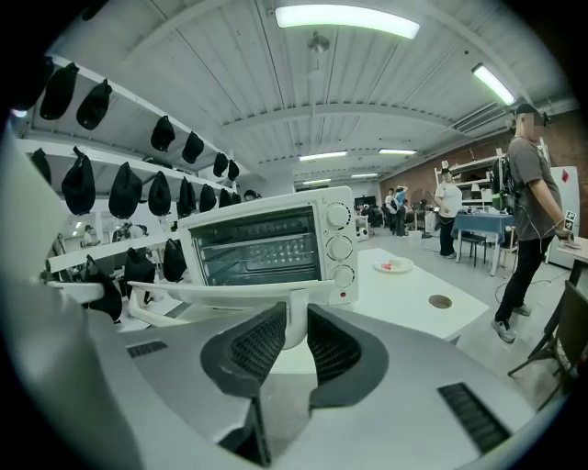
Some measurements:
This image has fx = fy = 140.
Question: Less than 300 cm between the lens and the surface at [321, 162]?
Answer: No.

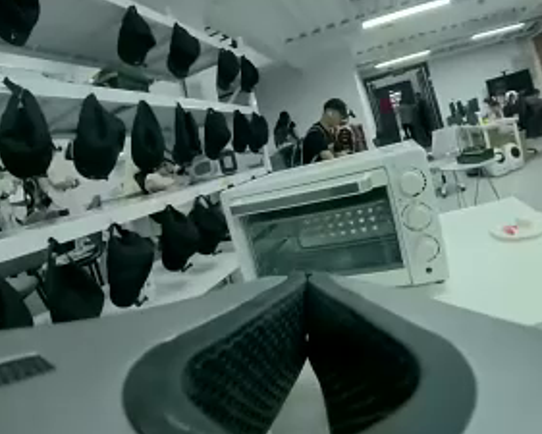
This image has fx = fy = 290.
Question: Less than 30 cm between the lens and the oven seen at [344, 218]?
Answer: No.

